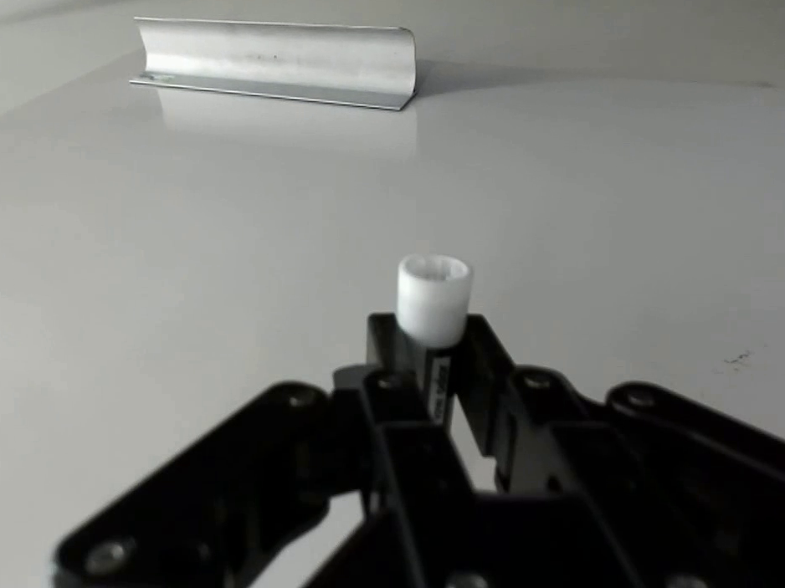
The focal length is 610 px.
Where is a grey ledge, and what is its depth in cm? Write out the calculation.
Location: (275, 62)
Edges: (274, 98), (277, 23)
Size in pixels = √((277 − 274)² + (98 − 23)²) = 75 px
True size ≈ 6.5 cm
Depth = focal length × true size ÷ size in pixels = 610 × 6.5 ÷ 75 = 52.9 cm
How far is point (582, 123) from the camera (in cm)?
45.3
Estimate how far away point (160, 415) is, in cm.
27.6
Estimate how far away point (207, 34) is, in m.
0.592
